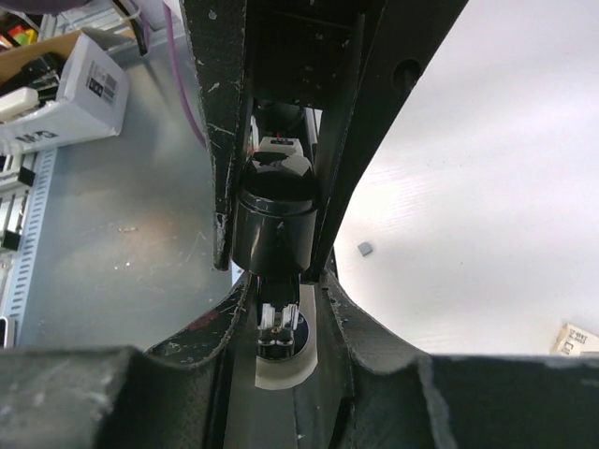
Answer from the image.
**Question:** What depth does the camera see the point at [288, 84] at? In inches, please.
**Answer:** roughly 5.9 inches

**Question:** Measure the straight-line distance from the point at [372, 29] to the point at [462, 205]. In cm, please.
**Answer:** roughly 34.8 centimeters

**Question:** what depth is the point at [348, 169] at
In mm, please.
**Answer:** roughly 117 millimeters

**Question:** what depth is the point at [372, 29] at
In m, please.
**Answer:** roughly 0.097 meters

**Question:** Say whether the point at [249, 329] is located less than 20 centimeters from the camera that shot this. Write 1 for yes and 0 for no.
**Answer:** 1

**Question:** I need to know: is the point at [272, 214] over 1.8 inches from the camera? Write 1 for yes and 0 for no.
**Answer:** 1

